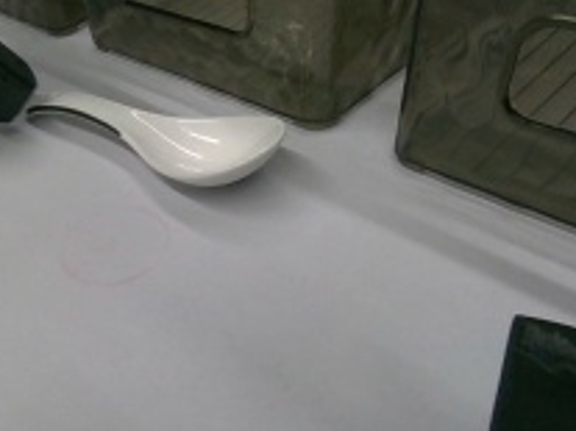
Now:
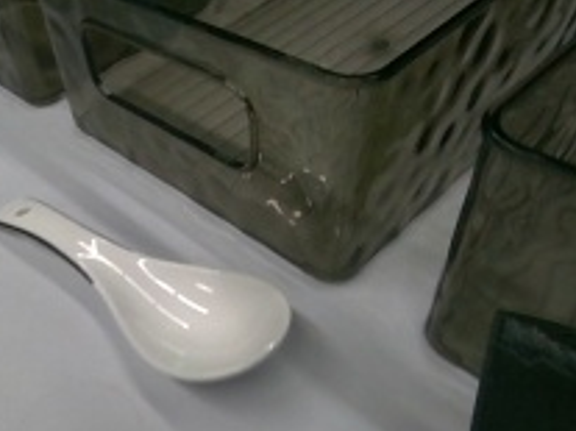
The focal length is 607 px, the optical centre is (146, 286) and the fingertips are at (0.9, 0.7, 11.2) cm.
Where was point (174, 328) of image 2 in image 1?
[190, 158]
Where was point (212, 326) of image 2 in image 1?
[221, 154]
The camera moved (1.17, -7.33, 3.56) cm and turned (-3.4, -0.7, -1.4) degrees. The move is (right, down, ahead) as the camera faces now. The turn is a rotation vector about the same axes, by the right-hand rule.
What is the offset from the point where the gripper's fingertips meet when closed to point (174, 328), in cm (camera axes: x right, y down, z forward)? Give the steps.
In image 1: (190, 158)
Lens distortion: small
Corrected for the turn = (190, 158) rotated by (3.4, 0.7, 1.4) degrees = (202, 121)
Parallax in y = 121 - 328 = -207 px
Pixels from centre = 121 - 286 = -165 px
Depth = (focal length × move down - pixels from centre × move ahead) / parallax = (607 × (-7.33) - (-165) × 3.56) / (-207) = (-4449.31 - (-587.4)) / (-207) = -3861.91 / (-207) = 18.7 cm
Right of the camera = (x - centre x) × depth / focal length = (174 - 146) × 18.7 / 607 = 0.9 cm
Down from the camera = (y - centre y) × depth / focal length = (328 - 286) × 18.7 / 607 = 1.3 cm
Offset = (right, down, depth) - fingertips = (0.9, 1.3, 18.7) - (0.9, 0.7, 11.2) = (0.0, 0.6, 7.5) cm
Would closing now pinch that exact spot? no
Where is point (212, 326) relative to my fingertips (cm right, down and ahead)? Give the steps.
In image 1: (221, 154)
Lens distortion: small
Corrected for the turn = (221, 154) rotated by (3.4, 0.7, 1.4) degrees = (233, 117)
Parallax in y = 117 - 326 = -209 px
Pixels from centre = 117 - 286 = -169 px
Depth = (focal length × move down - pixels from centre × move ahead) / parallax = (607 × (-7.33) - (-169) × 3.56) / (-209) = (-4449.31 - (-601.64)) / (-209) = -3847.67 / (-209) = 18.4 cm
Right of the camera = (x - centre x) × depth / focal length = (212 - 146) × 18.4 / 607 = 2.0 cm
Down from the camera = (y - centre y) × depth / focal length = (326 - 286) × 18.4 / 607 = 1.2 cm
Offset = (right, down, depth) - fingertips = (2.0, 1.2, 18.4) - (0.9, 0.7, 11.2) = (1.1, 0.5, 7.2) cm
Would closing now pinch that exact spot? no
